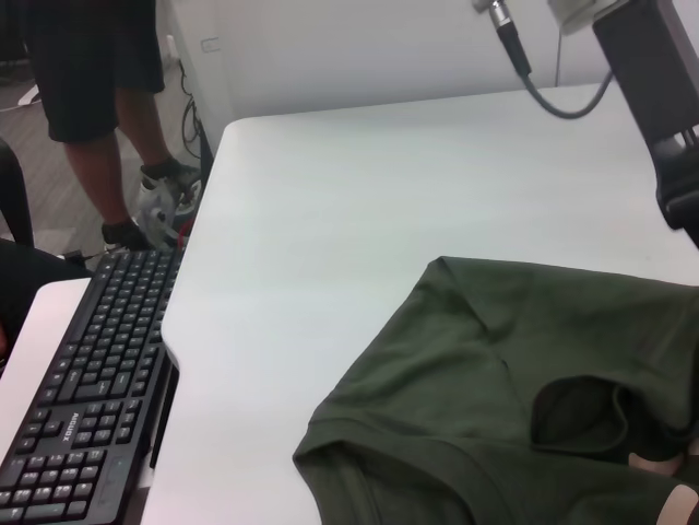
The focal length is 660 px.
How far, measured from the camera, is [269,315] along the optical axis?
0.477 meters

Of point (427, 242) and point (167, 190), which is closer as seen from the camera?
point (427, 242)

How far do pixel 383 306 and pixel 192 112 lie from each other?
140.5cm

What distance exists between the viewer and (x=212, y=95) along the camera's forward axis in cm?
158.1

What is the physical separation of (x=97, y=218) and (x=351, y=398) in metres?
1.935

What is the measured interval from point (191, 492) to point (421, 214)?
30.1 centimetres

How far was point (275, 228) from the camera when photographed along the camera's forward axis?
1.879ft

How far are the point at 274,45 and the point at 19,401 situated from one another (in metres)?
0.476

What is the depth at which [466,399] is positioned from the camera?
39.7 cm

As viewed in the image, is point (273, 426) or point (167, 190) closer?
point (273, 426)

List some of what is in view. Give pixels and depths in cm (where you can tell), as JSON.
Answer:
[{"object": "person", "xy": [98, 88]}, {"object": "black keyboard", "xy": [82, 371], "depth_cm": 72.9}]

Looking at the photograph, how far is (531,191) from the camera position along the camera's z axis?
580 mm

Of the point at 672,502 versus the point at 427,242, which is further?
the point at 427,242

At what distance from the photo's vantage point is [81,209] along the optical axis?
219.6 cm

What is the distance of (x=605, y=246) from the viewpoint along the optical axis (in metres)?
0.504

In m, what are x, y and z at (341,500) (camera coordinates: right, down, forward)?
(-0.008, 0.125, 0.352)

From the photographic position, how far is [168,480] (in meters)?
0.371

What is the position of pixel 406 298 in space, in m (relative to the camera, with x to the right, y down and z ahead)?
(0.036, 0.024, 0.474)
